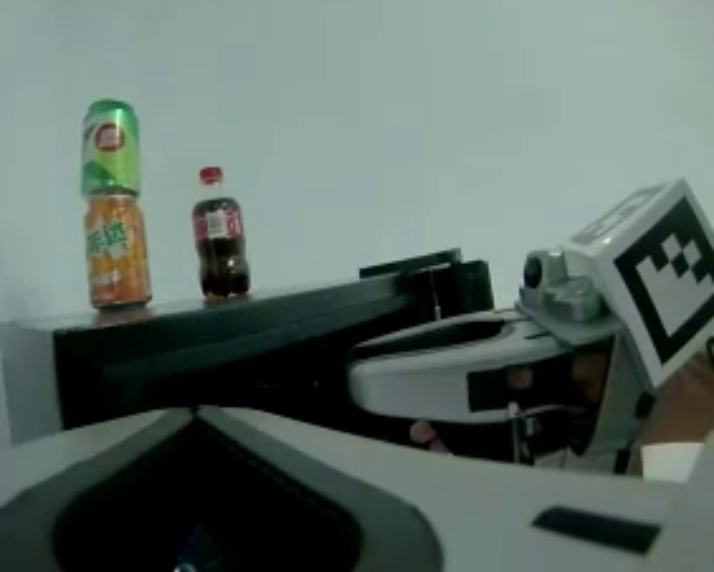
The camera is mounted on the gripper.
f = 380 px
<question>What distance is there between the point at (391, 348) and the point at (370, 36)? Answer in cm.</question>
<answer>88.8 centimetres</answer>
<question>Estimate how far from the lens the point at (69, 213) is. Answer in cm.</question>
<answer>59.6 centimetres</answer>
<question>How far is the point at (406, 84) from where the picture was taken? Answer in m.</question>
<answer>0.881 metres</answer>
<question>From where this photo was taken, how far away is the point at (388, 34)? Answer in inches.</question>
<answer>34.3 inches</answer>
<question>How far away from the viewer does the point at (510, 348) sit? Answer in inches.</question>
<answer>7.3 inches</answer>
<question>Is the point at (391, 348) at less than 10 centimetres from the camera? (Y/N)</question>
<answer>N</answer>
